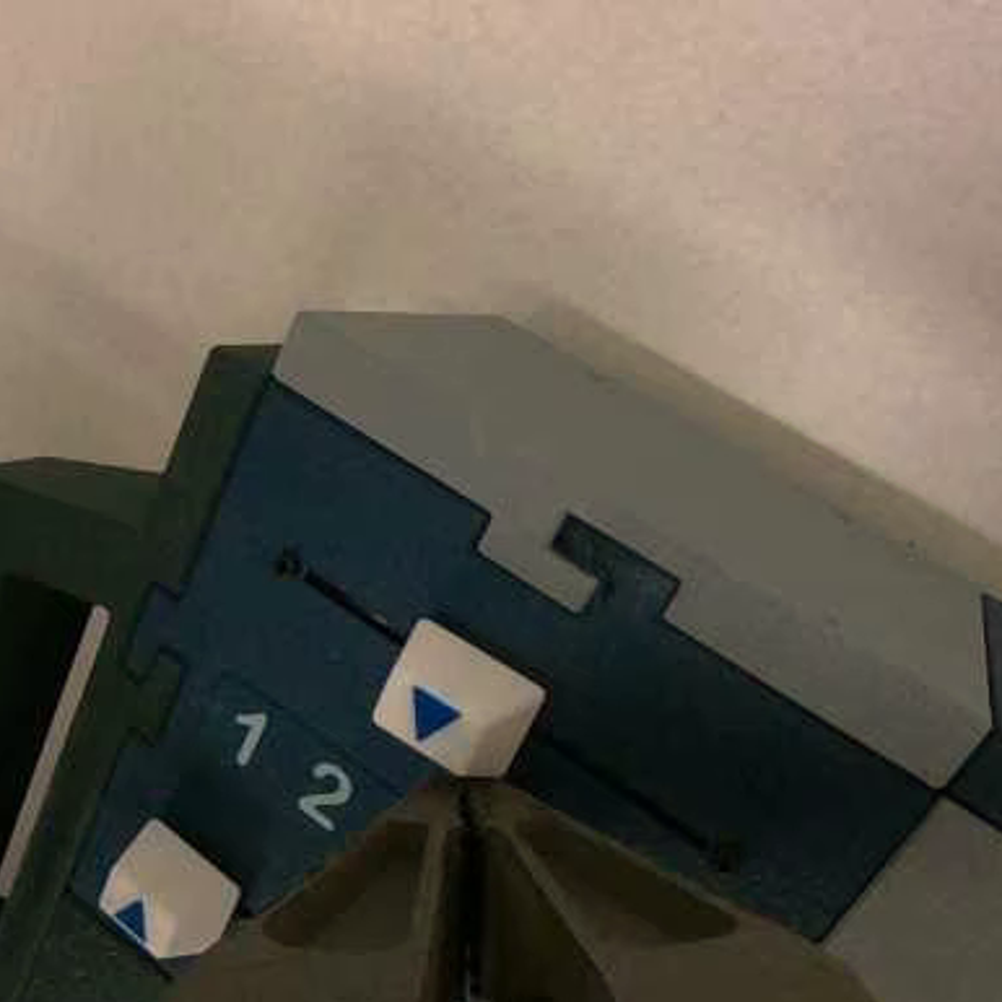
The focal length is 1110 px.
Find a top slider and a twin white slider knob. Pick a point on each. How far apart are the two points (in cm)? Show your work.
Top slider: pixel (458, 704), depth ≈ 14.1 cm
Twin white slider knob: pixel (167, 891), depth ≈ 17.3 cm
Offset across the image ≈ 5.4 cm
Depth offset = 17.3 - 14.1 = 3.2 cm
Distance = √(offset across the image² + depth offset²) = √(5.4² + 3.2²) = 6.3 cm
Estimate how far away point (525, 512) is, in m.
0.143
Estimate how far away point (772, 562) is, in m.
0.142
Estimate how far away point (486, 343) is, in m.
0.187
